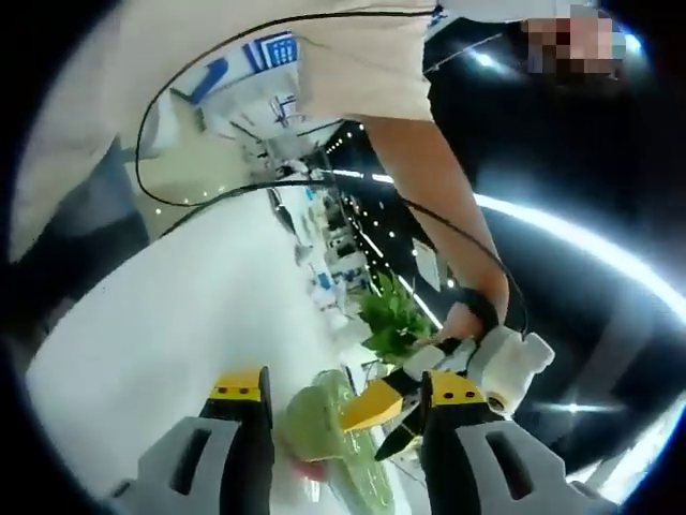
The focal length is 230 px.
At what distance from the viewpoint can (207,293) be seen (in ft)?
0.526

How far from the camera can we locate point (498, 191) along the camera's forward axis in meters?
2.205

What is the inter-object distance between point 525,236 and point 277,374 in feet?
9.010

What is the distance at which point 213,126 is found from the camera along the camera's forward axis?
59.18 inches

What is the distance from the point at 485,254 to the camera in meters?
0.207

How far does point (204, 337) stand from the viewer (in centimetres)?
13.4

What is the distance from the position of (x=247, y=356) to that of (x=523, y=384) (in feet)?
0.831

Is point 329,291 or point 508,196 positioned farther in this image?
point 508,196

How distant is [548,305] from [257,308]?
9.545 feet

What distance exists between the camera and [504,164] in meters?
1.953

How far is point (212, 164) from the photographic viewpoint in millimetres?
1603

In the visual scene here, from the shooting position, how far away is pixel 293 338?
34.9 cm

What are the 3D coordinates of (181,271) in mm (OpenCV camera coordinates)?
(-130, 5, 132)

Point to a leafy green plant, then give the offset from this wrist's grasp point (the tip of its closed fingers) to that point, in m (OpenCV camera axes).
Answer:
(391, 322), offset (0.087, 0.105, 0.491)

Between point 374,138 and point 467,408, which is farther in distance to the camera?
point 374,138

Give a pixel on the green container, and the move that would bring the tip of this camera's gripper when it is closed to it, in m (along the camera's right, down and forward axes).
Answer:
[311, 429], offset (-0.040, 0.047, -0.015)

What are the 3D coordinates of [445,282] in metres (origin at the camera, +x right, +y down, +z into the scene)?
(1.664, 0.325, 4.027)

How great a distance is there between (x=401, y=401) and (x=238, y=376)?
0.113 m

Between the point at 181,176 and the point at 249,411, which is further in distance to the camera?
the point at 181,176
